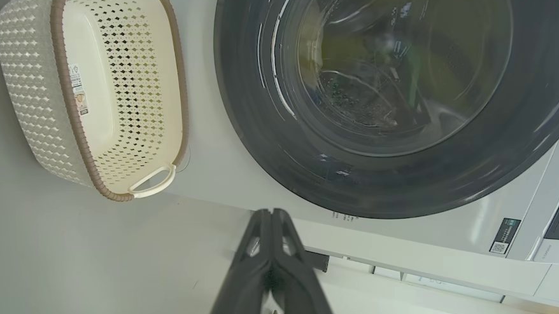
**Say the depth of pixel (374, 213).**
The depth is 479 mm.

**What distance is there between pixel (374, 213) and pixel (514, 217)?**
208 mm or so.

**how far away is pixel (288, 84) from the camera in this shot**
Looks like 512 mm.

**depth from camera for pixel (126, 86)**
Pixel (126, 86) sits about 532 mm away.

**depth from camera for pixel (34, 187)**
454 mm or so.

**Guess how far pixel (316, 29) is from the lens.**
About 487 mm.

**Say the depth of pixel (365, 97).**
Somewhere near 494 mm.

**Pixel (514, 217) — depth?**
465 mm, roughly.

